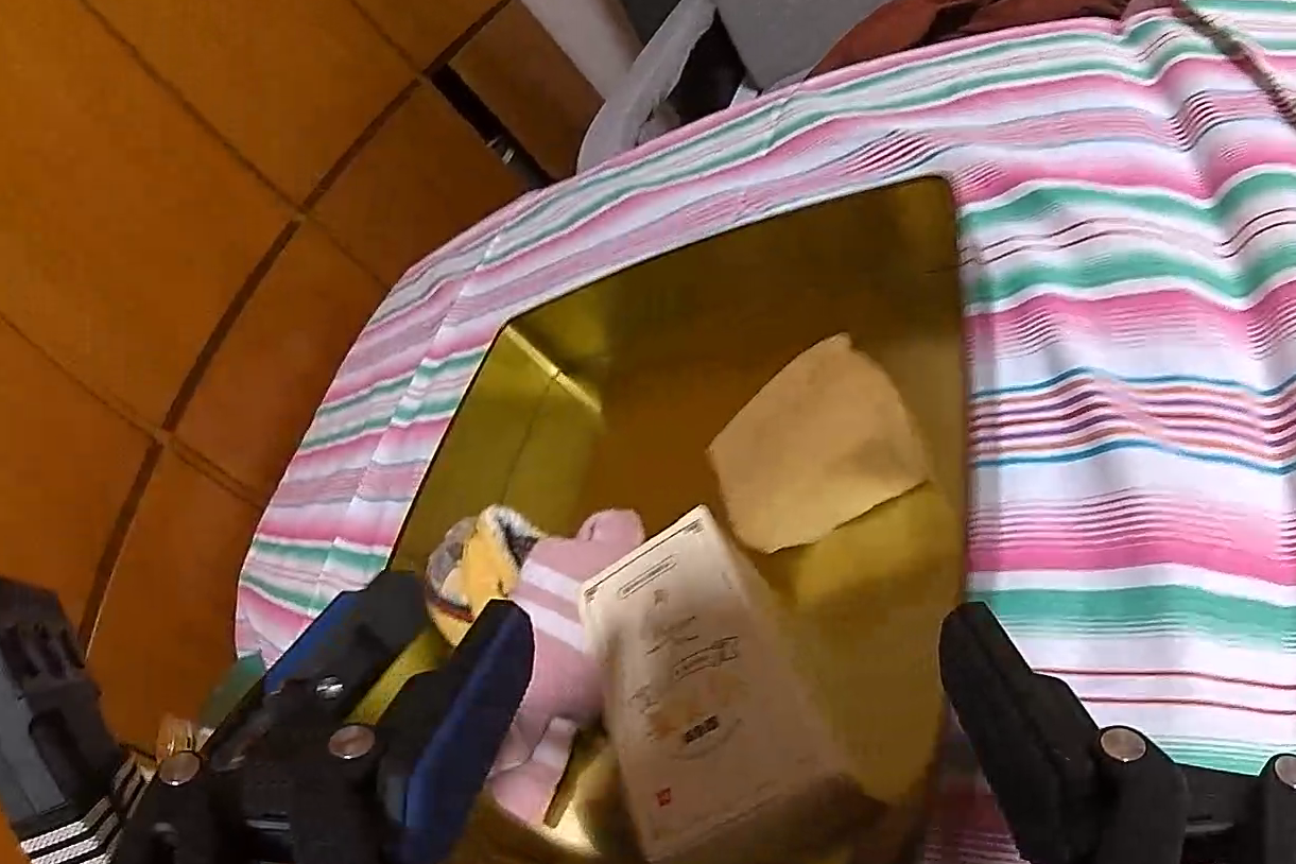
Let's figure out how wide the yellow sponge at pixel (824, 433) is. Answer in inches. Around 2.9 in
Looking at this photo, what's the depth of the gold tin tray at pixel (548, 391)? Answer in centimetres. Around 38.6 cm
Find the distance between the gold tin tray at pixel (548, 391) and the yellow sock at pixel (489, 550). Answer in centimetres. Around 15.6 cm
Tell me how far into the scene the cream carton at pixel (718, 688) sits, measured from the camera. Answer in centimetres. Around 15.4 cm
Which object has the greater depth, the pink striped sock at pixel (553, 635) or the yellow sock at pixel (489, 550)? The yellow sock
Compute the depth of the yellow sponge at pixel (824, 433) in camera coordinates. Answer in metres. Around 0.221 m
